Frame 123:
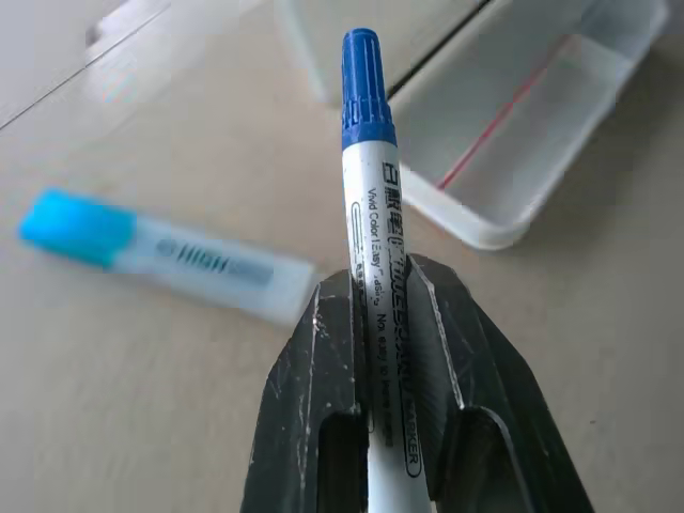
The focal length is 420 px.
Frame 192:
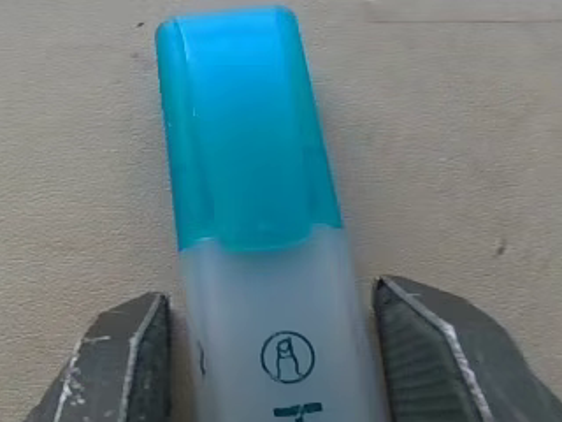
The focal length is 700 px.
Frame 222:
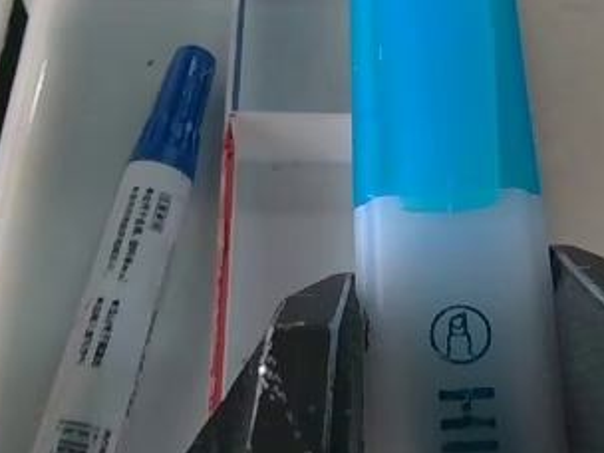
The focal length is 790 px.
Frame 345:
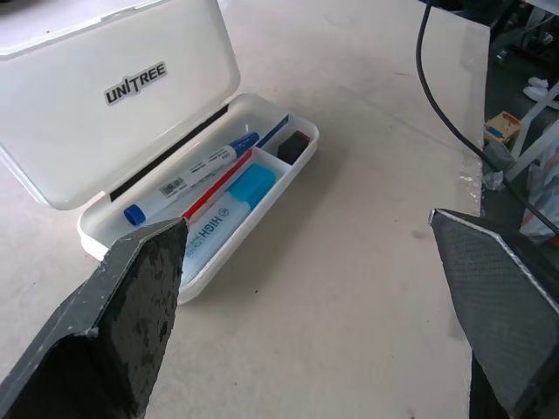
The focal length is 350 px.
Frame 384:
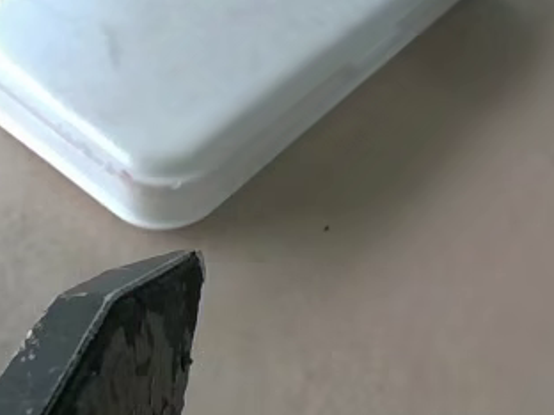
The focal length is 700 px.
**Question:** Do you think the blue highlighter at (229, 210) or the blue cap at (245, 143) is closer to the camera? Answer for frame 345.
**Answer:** The closer one is the blue highlighter.

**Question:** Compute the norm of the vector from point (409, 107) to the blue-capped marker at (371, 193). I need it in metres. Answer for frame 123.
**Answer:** ~0.113 m

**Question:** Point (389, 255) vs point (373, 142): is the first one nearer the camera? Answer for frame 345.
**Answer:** yes

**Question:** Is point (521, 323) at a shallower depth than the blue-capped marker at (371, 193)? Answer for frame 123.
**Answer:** no

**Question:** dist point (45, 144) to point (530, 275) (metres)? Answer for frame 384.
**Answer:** Best guess: 0.142 m.

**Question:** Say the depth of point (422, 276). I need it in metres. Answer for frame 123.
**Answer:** Maybe 0.082 m.

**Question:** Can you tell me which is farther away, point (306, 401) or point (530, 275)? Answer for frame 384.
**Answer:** Point (530, 275) is further away.

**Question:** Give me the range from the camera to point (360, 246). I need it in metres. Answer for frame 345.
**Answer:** Roughly 0.247 m.

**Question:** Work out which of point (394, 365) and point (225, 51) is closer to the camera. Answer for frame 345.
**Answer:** Point (394, 365) is in front.

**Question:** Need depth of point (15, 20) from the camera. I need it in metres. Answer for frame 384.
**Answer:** Point (15, 20) sits about 0.202 m away.

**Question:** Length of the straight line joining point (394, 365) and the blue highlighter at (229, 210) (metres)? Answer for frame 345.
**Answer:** 0.139 m or so.

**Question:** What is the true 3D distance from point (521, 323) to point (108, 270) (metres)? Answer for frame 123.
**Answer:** Around 0.152 m.

